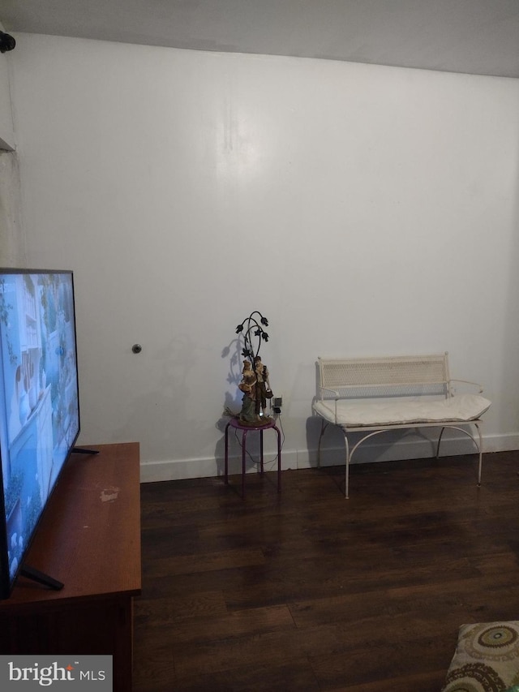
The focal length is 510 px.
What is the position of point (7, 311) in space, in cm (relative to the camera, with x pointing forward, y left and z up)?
(123, 61, 8)

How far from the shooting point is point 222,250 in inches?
128

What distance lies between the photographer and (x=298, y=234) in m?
3.34

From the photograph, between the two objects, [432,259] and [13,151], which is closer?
[13,151]

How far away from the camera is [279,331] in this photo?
11.1ft

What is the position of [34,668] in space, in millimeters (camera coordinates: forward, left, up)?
(1385, 614, -880)

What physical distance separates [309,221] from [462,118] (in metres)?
1.32

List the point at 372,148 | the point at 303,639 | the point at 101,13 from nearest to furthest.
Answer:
the point at 303,639, the point at 101,13, the point at 372,148

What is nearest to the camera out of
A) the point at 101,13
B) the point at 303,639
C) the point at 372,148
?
the point at 303,639

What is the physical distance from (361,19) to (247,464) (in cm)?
271

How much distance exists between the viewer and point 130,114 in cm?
299

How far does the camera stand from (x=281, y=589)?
2225 mm

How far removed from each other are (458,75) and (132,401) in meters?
3.07

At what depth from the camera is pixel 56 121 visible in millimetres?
2893

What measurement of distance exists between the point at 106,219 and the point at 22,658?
2.32m

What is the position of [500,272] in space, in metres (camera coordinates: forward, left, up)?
(3.74, -1.77, 0.54)

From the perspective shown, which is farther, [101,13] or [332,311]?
[332,311]

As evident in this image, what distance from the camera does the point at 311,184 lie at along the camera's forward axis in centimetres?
332

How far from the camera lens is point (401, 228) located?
3.51 m

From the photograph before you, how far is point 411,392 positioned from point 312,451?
0.84 m

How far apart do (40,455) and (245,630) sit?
1076 millimetres

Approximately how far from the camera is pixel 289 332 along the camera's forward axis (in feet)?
11.2
